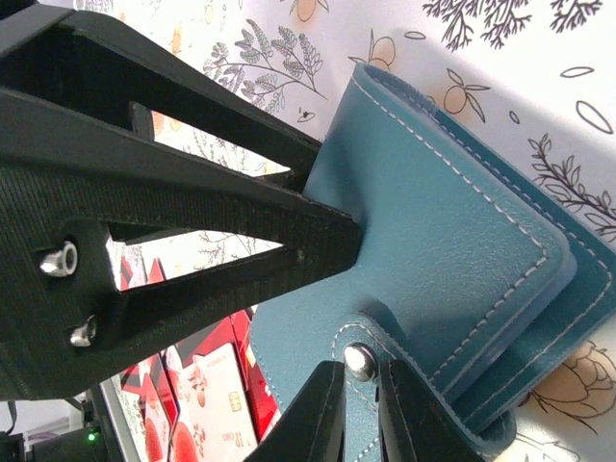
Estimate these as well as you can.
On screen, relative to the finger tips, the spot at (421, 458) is lower.
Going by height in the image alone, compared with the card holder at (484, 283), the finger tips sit lower.
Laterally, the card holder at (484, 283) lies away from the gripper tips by 22 mm right.
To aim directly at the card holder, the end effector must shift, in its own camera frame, up.
